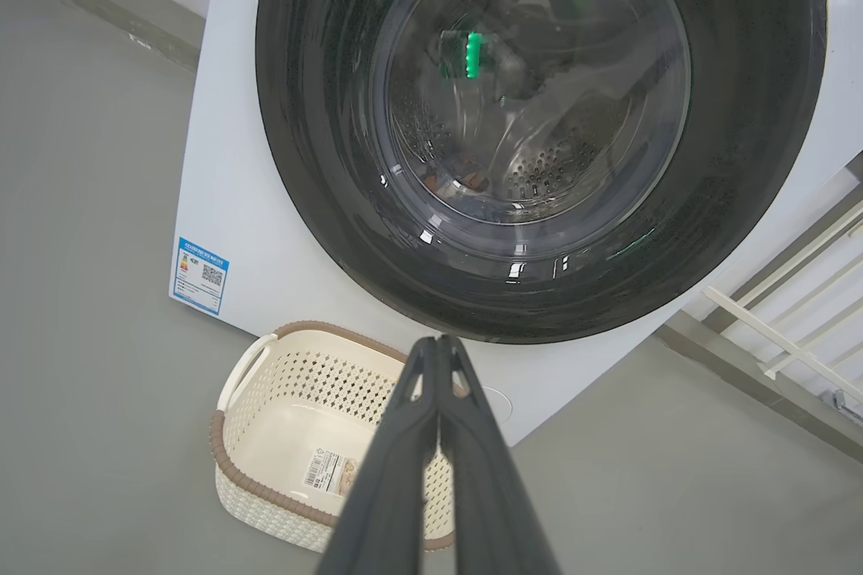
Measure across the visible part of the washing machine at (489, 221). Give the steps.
Physical size ≈ 68.6 cm
Endpoints: (176, 221), (781, 221)
Size in pixels = 781 - 176 = 605 px
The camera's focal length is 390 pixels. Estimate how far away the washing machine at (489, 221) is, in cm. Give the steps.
Distance = focal length * physical size / size in pixels = 390 * 68.6 / 605 = 44.2 cm
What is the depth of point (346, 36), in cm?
34.5
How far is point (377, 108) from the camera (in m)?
0.398
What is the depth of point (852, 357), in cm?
146.1
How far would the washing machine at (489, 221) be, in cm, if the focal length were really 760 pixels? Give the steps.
Distance = focal length * physical size / size in pixels = 760 * 68.6 / 605 = 86.2 cm
